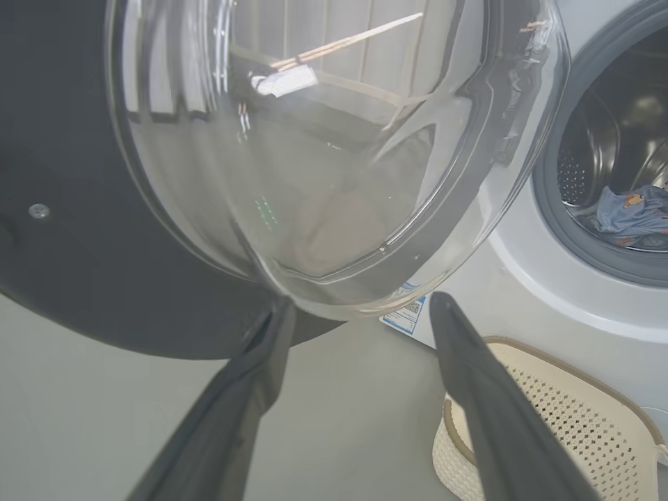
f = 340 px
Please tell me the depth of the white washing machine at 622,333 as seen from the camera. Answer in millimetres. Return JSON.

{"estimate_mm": 426}

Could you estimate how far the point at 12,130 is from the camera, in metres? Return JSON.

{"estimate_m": 0.117}

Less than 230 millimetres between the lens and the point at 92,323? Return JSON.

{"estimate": true}

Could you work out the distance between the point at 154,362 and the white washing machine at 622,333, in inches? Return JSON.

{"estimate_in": 27.7}

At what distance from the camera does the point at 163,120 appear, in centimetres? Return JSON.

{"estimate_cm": 13.7}

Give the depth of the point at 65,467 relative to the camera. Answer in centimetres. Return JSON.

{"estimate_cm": 45.4}

